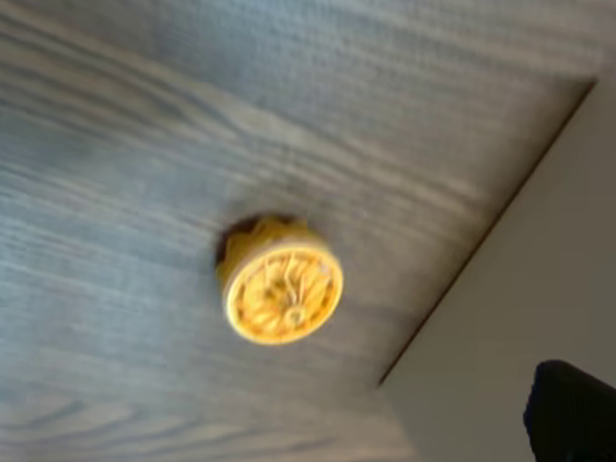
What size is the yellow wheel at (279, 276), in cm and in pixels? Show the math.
Real size ≈ 5.4 cm
Opposite edges: (268, 217), (292, 339)
Size in the image = √((292 − 268)² + (339 − 217)²) = 124 px
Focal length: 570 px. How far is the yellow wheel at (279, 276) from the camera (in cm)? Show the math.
Depth = focal length × real size ÷ size in the image = 570 × 5.4 ÷ 124 = 24.8 cm
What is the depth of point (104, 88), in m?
0.204
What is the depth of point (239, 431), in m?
0.300
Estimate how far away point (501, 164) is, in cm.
26.3
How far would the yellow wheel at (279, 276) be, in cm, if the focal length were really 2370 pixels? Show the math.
Depth = focal length × real size ÷ size in the image = 2370 × 5.4 ÷ 124 = 103.2 cm
